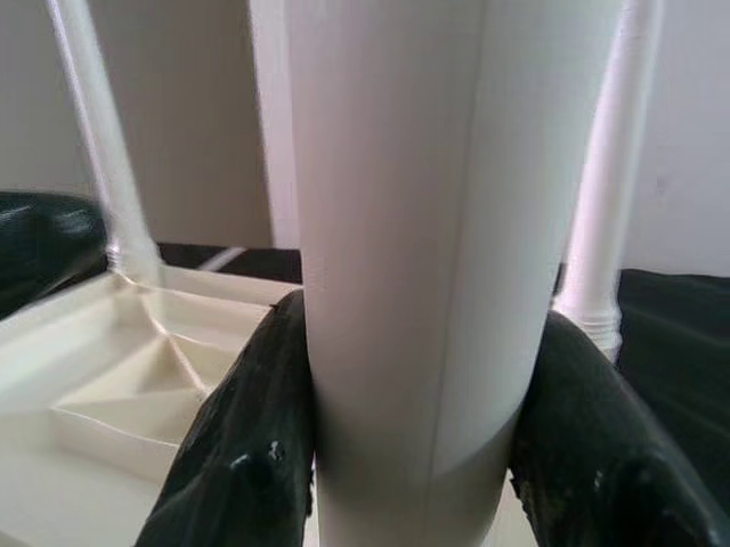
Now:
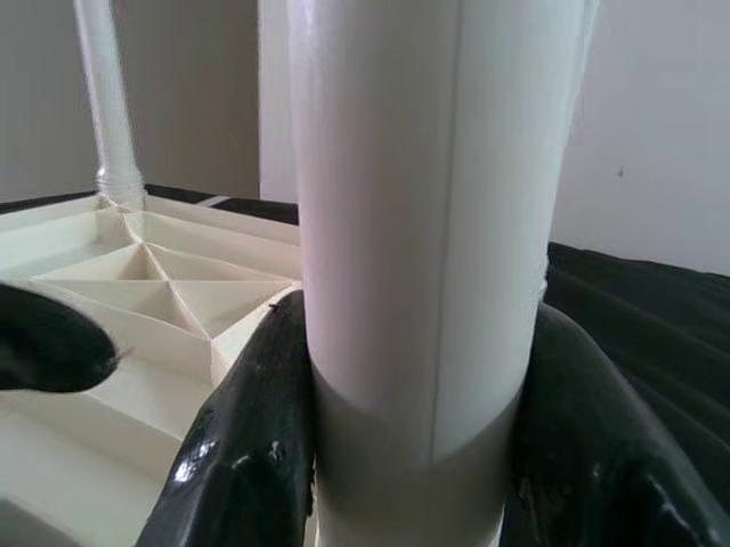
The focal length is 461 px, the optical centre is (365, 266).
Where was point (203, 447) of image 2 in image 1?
on the gripper
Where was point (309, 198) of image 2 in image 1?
moved
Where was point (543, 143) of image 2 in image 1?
moved
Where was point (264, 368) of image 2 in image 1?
on the gripper
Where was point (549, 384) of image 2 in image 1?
on the gripper
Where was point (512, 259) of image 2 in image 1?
moved
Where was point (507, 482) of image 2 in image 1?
on the gripper
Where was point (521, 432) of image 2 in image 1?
on the gripper
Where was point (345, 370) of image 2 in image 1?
moved
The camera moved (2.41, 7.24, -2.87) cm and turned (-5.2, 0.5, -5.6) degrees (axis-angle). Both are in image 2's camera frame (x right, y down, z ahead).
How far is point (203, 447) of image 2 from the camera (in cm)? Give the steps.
In image 1: it moves with the camera, so can't triangulate
Depth by eye ≈ 5.8 cm
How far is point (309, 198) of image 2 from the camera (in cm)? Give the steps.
In image 1: it moved, so can't triangulate
Depth by eye ≈ 6.2 cm
